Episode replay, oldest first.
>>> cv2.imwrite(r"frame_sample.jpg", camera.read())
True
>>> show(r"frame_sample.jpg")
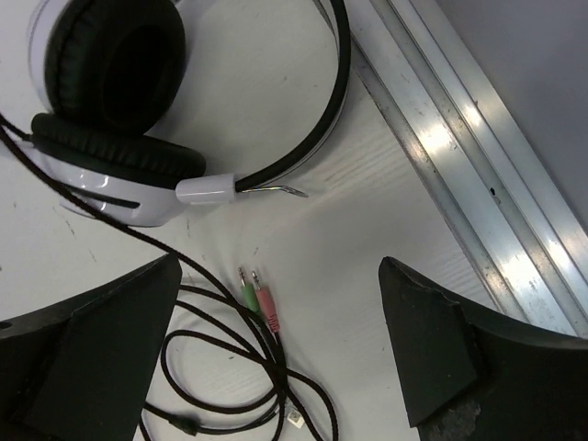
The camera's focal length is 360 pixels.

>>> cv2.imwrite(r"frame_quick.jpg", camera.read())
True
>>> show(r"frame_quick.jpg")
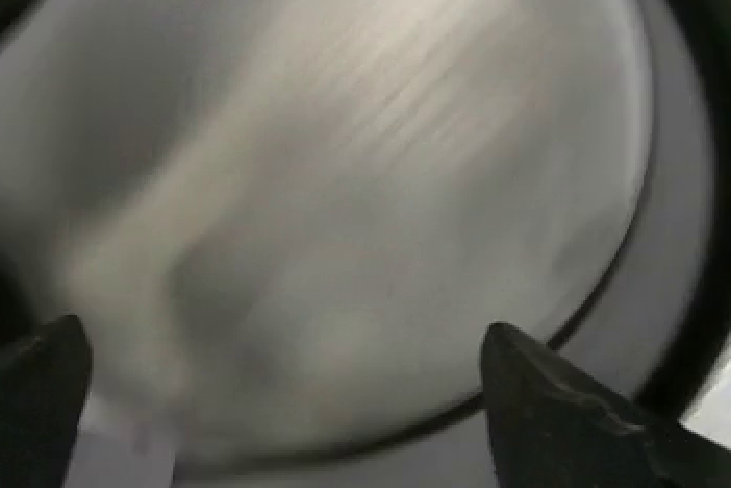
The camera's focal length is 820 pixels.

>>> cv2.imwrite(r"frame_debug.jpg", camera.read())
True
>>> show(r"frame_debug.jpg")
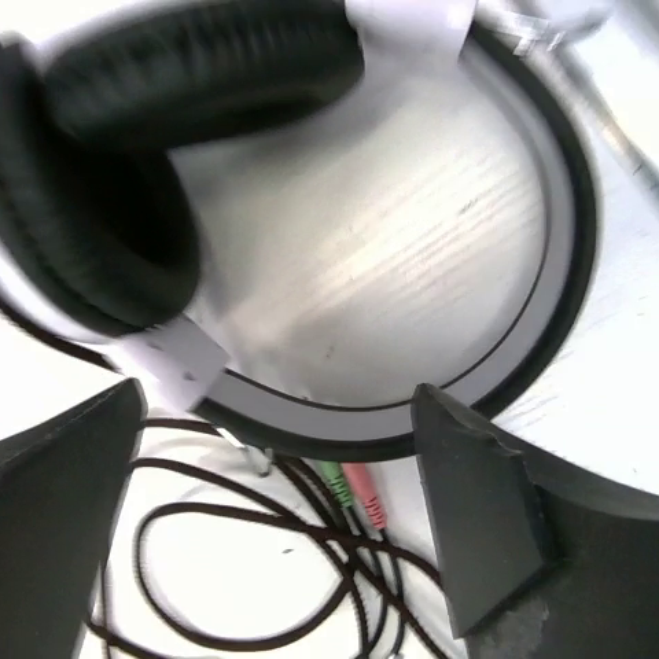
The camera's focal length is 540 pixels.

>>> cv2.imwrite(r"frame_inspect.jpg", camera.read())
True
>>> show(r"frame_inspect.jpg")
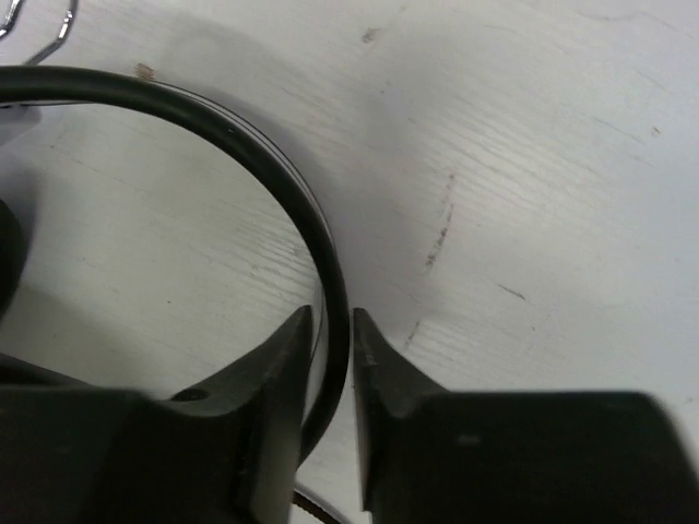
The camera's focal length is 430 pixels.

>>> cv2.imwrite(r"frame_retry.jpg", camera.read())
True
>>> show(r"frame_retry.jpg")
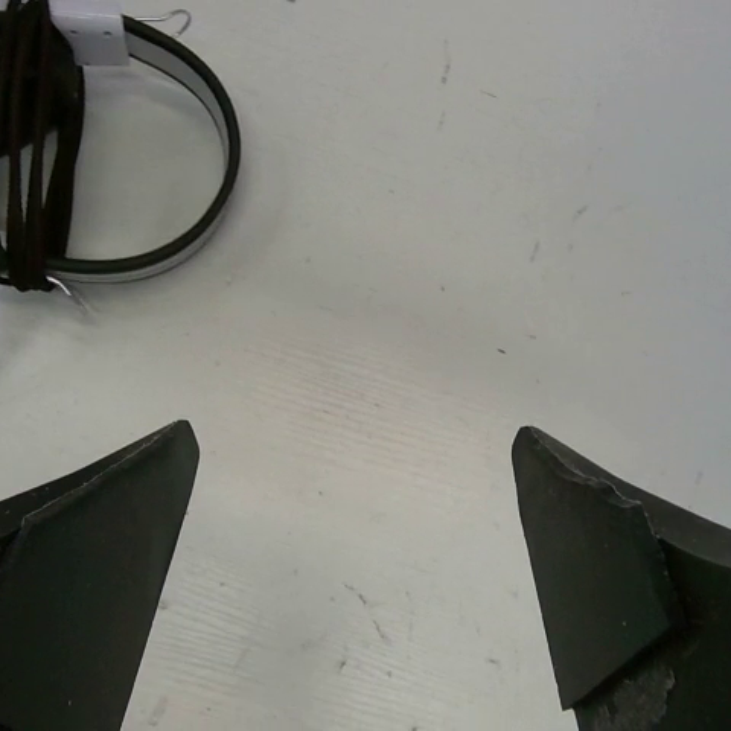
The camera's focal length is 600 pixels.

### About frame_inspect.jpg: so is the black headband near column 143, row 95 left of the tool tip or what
yes

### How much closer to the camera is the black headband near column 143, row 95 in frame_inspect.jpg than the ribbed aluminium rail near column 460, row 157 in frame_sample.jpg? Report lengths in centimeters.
9.6 cm

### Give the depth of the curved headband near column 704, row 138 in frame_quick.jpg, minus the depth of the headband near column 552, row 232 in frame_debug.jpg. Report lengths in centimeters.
-5.0 cm

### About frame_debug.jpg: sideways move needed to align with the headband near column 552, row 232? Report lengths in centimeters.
right: 9.5 cm

